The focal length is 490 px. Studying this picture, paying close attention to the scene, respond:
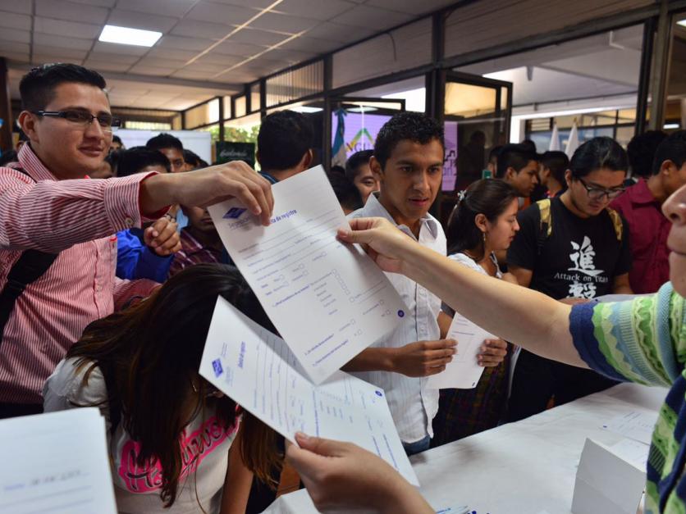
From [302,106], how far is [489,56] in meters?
3.47

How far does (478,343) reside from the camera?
1.30 metres

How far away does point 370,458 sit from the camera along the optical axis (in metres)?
0.58

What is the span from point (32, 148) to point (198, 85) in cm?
810

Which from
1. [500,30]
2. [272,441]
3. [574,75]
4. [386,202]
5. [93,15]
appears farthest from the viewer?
[574,75]

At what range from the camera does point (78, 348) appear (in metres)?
0.96

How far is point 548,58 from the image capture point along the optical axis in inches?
199

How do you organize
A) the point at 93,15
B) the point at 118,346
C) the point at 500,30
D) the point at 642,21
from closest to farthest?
1. the point at 118,346
2. the point at 642,21
3. the point at 500,30
4. the point at 93,15

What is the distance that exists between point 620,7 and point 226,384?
4.00m

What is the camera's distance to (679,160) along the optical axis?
2.38m

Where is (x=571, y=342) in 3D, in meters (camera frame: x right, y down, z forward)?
(0.39, 0.15, 0.85)

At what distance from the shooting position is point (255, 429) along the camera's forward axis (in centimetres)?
104

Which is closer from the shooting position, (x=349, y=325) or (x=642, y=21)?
(x=349, y=325)

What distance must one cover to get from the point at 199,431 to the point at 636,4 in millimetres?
3823

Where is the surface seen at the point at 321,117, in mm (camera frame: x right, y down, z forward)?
(-304, -1932, 6796)

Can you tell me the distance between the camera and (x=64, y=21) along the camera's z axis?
17.5 feet

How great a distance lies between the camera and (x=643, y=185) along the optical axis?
2435mm

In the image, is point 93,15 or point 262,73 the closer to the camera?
point 93,15

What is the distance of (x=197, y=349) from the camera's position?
0.85 metres

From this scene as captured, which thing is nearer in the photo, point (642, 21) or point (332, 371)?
point (332, 371)

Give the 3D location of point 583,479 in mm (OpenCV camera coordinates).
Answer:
(490, 453, 1010)

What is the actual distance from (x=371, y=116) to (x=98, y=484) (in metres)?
5.45

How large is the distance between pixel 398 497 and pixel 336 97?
19.6 ft
